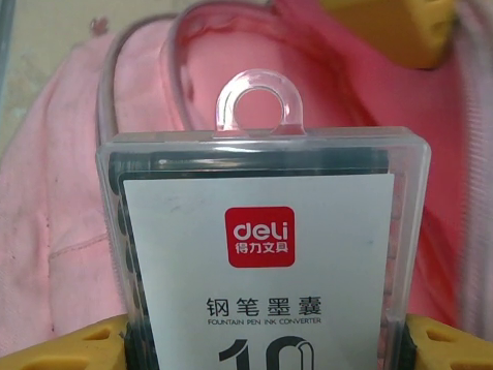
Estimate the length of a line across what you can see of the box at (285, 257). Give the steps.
Real size ≈ 5.5 cm
Opposite edges: (116, 259), (413, 256)
Size in pixels = sqrt((413 - 116)^2 + (259 - 256)^2) = 297 px
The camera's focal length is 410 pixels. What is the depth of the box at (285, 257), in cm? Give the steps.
Depth = focal length * real size / size in pixels = 410 * 5.5 / 297 = 7.6 cm
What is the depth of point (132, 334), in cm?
8.2
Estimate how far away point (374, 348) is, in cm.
8.0
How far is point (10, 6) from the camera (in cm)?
31.7
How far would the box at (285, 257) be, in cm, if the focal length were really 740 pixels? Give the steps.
Depth = focal length * real size / size in pixels = 740 * 5.5 / 297 = 13.7 cm
